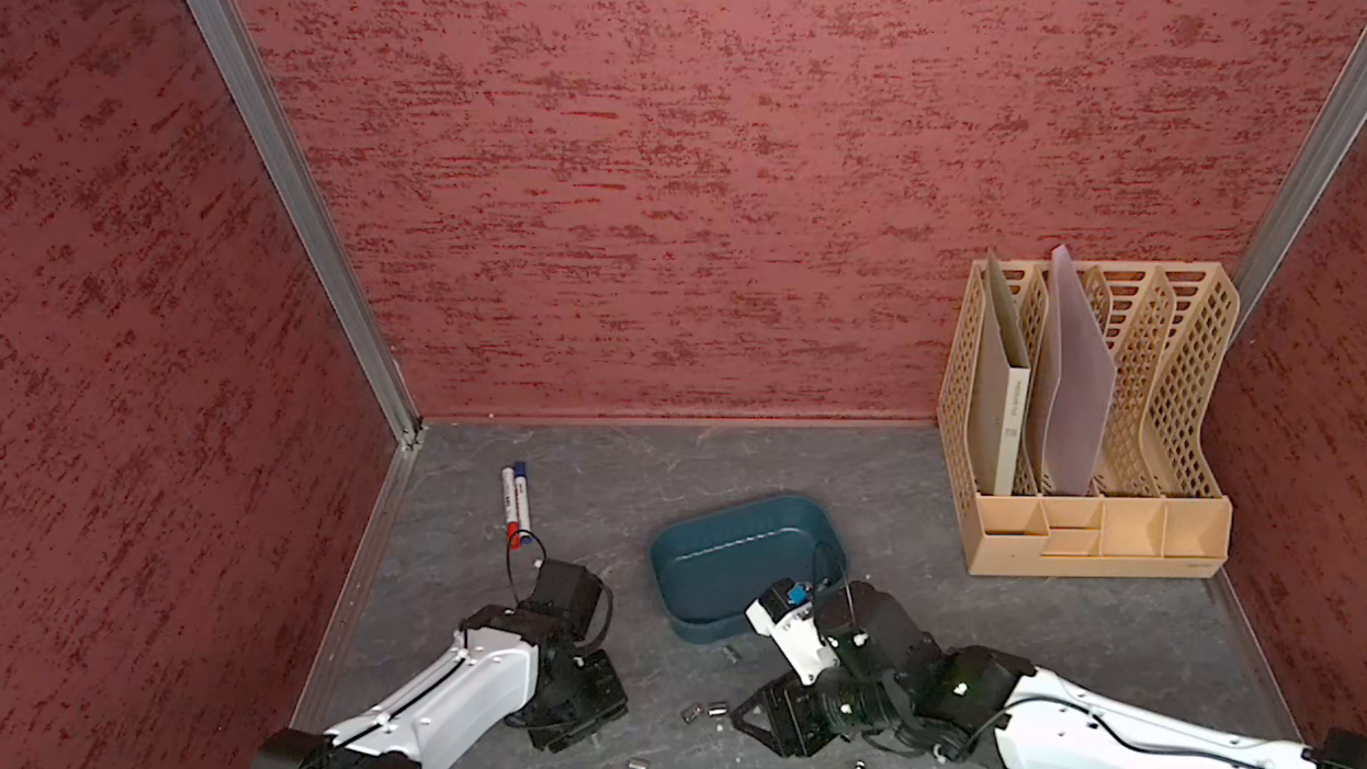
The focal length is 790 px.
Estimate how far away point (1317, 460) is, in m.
0.94
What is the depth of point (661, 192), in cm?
96.6
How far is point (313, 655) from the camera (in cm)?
102.6
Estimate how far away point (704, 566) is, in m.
1.06
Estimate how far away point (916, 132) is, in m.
0.91
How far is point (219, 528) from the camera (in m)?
0.84
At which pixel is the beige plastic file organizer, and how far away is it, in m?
(1163, 510), 1.021 m
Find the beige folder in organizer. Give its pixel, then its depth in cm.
(1003, 368), 88.0 cm
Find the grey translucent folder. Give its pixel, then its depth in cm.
(1074, 405), 105.0 cm
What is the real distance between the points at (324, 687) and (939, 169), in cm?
98.7
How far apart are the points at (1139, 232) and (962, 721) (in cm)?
75.7
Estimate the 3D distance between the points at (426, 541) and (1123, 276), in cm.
101.2
